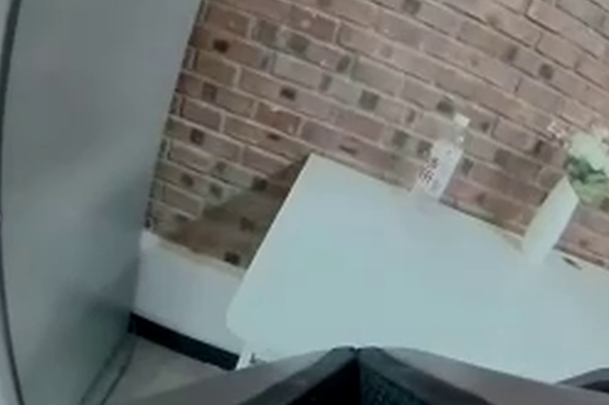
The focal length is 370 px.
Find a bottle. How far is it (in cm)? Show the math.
Pixel: (447, 151)
Endpoints: (424, 194), (467, 116)
Size in pixels = √((467 − 424)² + (194 − 116)²) = 89 px
Actual size ≈ 18.5 cm
Depth = focal length × actual size ÷ size in pixels = 370 × 18.5 ÷ 89 = 76.9 cm
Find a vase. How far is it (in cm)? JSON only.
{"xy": [555, 211], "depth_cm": 76.0}
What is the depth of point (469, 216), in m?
0.928
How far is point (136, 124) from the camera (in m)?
0.655
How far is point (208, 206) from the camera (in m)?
0.926
